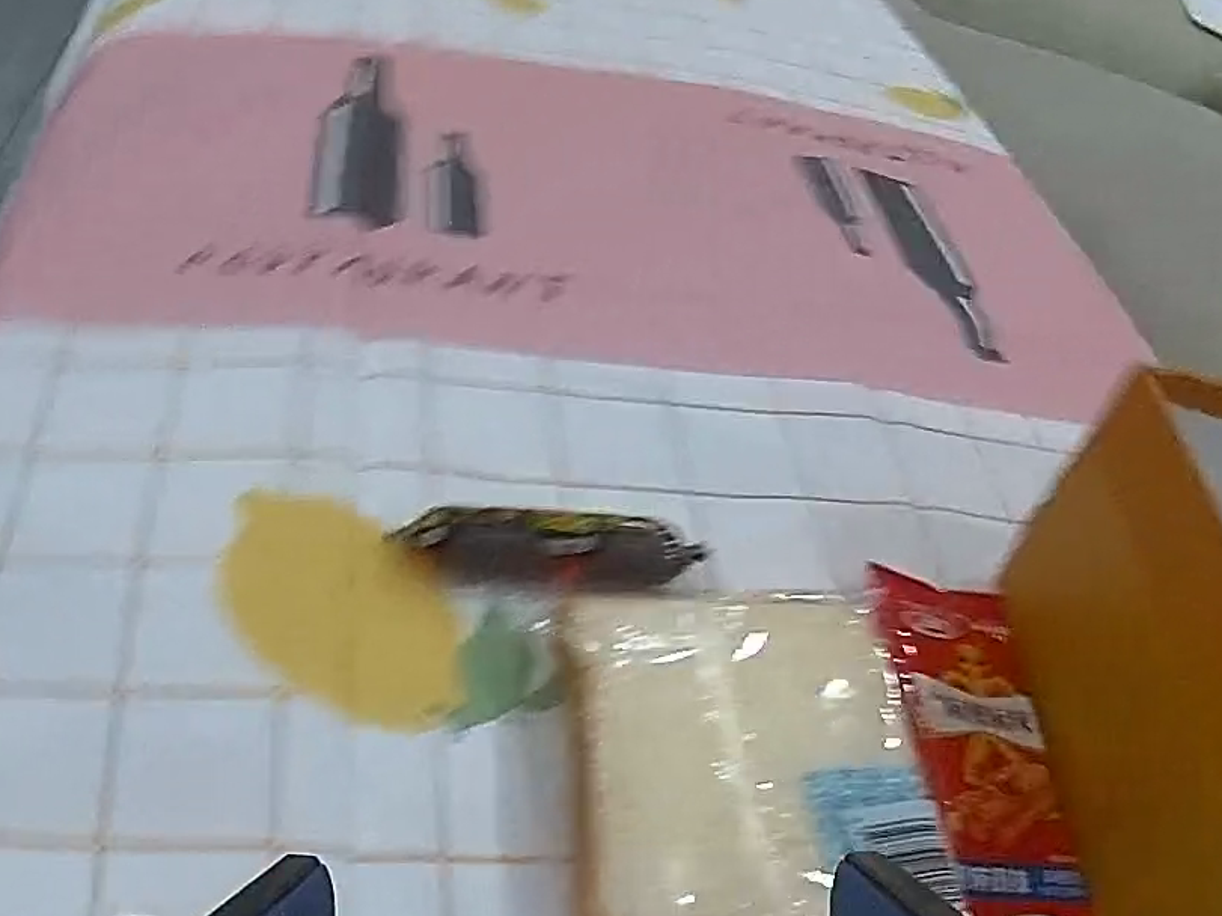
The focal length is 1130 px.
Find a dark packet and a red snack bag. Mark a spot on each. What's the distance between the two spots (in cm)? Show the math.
Dark packet: pixel (541, 540), depth ~ 35.6 cm
Red snack bag: pixel (980, 741), depth ~ 35.2 cm
Difference across the image ~ 15.7 cm
Depth difference = 35.6 - 35.2 = 0.4 cm
Straight-line distance = sqrt(difference across the image**2 + depth difference**2) = sqrt(15.7**2 + 0.4**2) = 15.7 cm
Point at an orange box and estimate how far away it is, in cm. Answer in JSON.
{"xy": [1174, 734], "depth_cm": 29.8}
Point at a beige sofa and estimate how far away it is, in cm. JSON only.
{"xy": [1102, 51], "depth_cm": 96.5}
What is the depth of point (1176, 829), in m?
0.289
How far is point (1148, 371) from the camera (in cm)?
33.5
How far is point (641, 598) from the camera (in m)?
0.370
